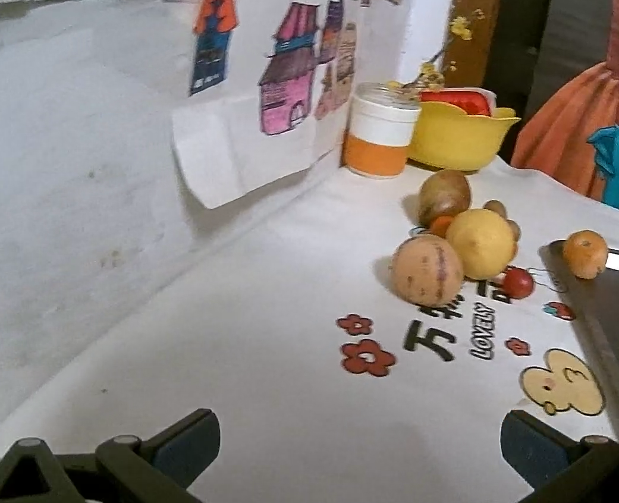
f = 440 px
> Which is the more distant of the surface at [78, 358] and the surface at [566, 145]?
The surface at [566, 145]
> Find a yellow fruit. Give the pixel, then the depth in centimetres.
[480, 244], 30.7 cm
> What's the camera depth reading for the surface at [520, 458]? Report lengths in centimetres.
11.0 cm
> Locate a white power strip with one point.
Not in this picture
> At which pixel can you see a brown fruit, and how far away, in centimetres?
[446, 195], 40.5 cm
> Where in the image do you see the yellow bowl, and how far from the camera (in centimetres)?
[455, 141], 55.6 cm
